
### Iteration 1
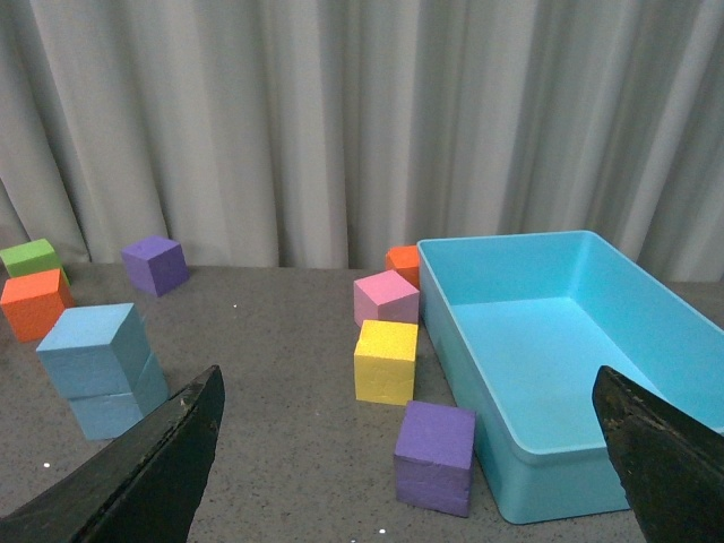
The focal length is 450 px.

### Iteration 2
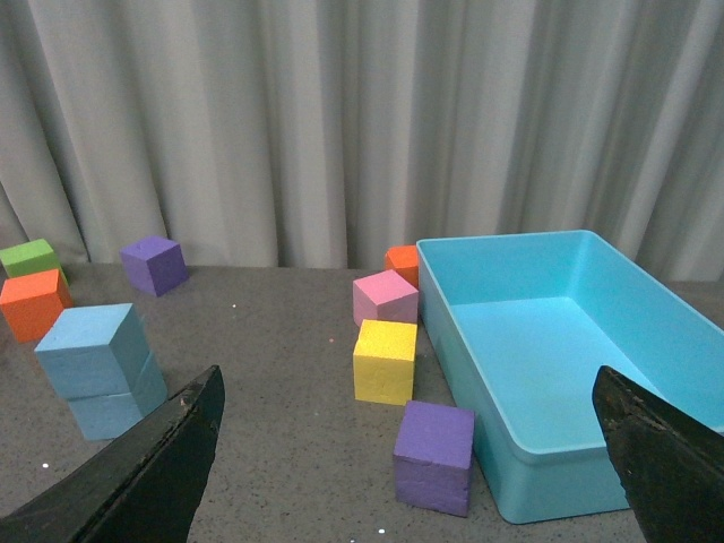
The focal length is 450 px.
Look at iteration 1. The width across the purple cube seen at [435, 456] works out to 6cm.
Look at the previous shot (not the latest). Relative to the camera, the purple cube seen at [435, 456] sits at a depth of 34cm.
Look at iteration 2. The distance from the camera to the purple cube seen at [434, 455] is 34cm.
